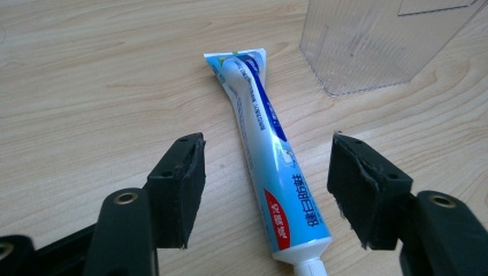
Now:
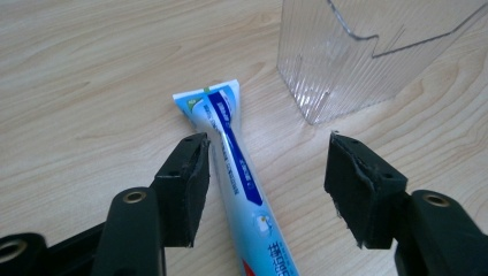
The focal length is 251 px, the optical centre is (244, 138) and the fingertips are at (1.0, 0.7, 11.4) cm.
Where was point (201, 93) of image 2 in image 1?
[231, 55]
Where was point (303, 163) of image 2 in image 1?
[322, 127]
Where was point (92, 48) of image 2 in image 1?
[130, 16]
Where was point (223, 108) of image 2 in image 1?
[253, 63]
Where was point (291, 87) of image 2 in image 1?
[313, 64]
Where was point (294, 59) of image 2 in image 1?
[316, 40]
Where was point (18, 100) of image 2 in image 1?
[57, 50]
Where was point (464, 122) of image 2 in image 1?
[476, 108]
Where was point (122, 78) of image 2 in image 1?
[155, 42]
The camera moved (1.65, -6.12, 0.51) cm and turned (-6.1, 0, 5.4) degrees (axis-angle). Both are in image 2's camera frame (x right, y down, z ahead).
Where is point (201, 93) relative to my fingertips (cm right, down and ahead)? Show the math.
In image 1: (231, 55)
Lens distortion: small
Corrected for the turn = (231, 55) rotated by (6.1, 0, -5.4) degrees = (221, 26)
Shift in y = 26 − 93 = -67 px
Pixels from centre = 26 − 138 = -112 px
Depth = (focal length × move down − pixels from centre × move ahead) ÷ shift = (251 × (-6.12) − (-112) × 0.51) ÷ (-67) = (-1536.12 − (-57.12)) ÷ (-67) = -1479 ÷ (-67) = 22.1 cm
Right of the camera = (x − centre x) × depth ÷ focal length = (201 − 244) × 22.1 ÷ 251 = -3.8 cm
Down from the camera = (y − centre y) × depth ÷ focal length = (93 − 138) × 22.1 ÷ 251 = -4.0 cm
Offset = (right, down, depth) − fingertips = (-3.8, -4.0, 22.1) − (1.0, 0.7, 11.4) = (-4.8, -4.7, 10.7) cm
Between the fingers? no
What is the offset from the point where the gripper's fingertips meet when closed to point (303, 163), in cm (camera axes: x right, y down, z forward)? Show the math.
In image 1: (322, 127)
Lens distortion: small
Corrected for the turn = (322, 127) rotated by (6.1, 0, -5.4) degrees = (320, 93)
Shift in y = 93 − 163 = -70 px
Pixels from centre = 93 − 138 = -45 px
Depth = (focal length × move down − pixels from centre × move ahead) ÷ shift = (251 × (-6.12) − (-45) × 0.51) ÷ (-70) = (-1536.12 − (-22.95)) ÷ (-70) = -1513.17 ÷ (-70) = 21.6 cm
Right of the camera = (x − centre x) × depth ÷ focal length = (303 − 244) × 21.6 ÷ 251 = 5.1 cm
Down from the camera = (y − centre y) × depth ÷ focal length = (163 − 138) × 21.6 ÷ 251 = 2.2 cm
Offset = (right, down, depth) − fingertips = (5.1, 2.2, 21.6) − (1.0, 0.7, 11.4) = (4.1, 1.5, 10.2) cm
Between the fingers? no
